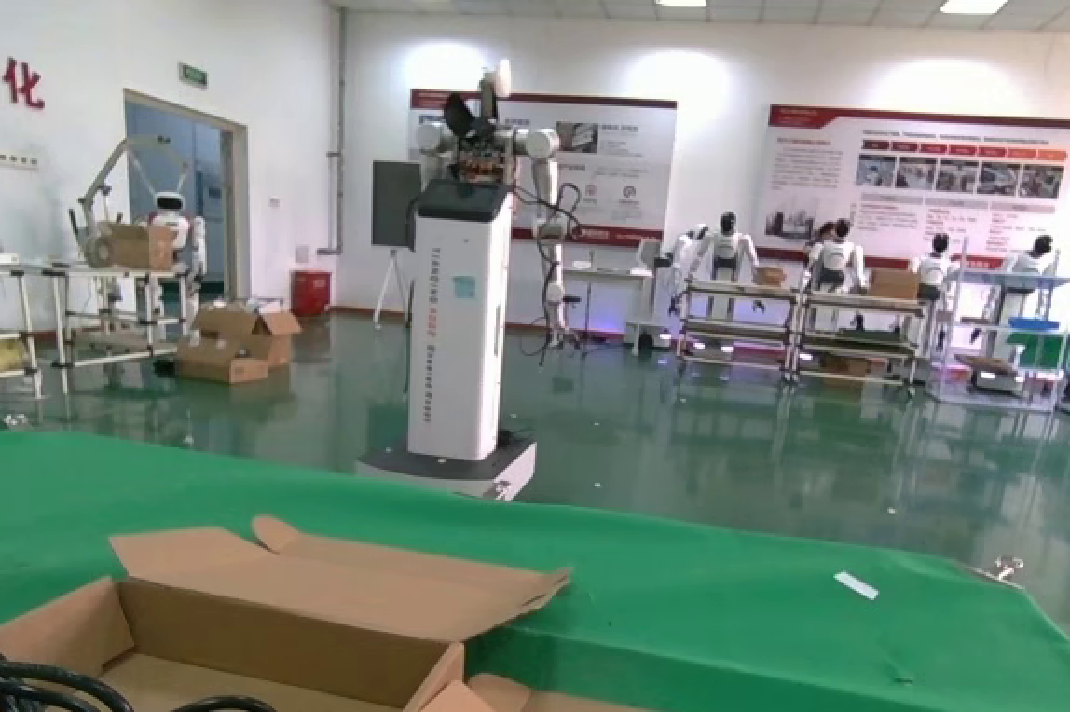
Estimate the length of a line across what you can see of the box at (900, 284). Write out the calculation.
Real span ≈ 34.8 cm
Edges: (872, 283), (918, 286)
Apparent span = √((918 − 872)² + (286 − 283)²) = 46 px
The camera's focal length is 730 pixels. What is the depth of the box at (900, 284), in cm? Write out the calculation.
Depth = focal length × real span / apparent span = 730 × 34.8 / 46 = 552.3 cm
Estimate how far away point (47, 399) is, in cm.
399.0
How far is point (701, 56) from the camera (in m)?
6.058
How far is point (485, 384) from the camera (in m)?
2.574
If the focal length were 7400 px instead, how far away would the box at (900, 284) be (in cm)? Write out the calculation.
Depth = focal length × real span / apparent span = 7400 × 34.8 / 46 = 5598.3 cm
